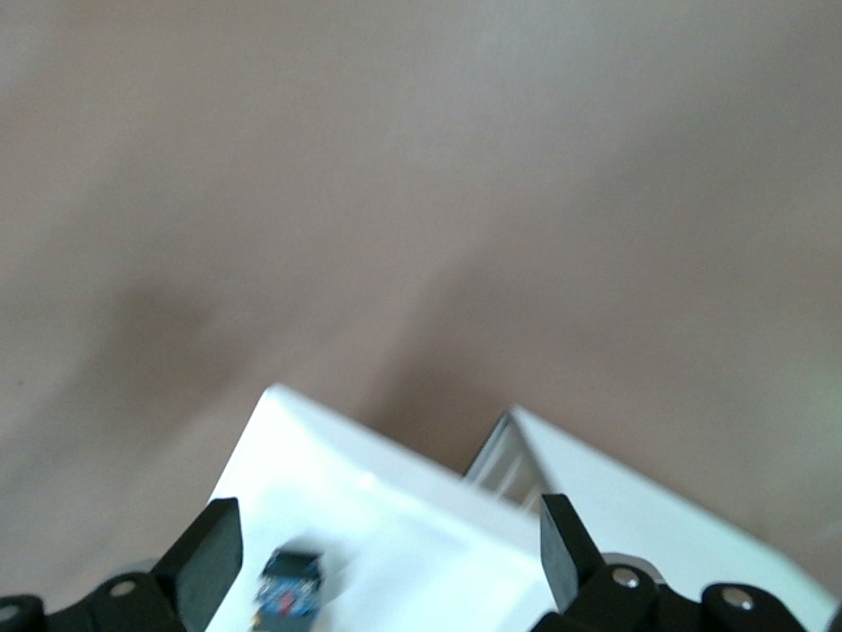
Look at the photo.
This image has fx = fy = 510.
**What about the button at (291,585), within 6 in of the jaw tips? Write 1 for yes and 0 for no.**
0

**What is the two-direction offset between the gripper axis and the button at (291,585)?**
2.8 in to the left, then 4.9 in down

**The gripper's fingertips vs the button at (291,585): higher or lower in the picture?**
higher

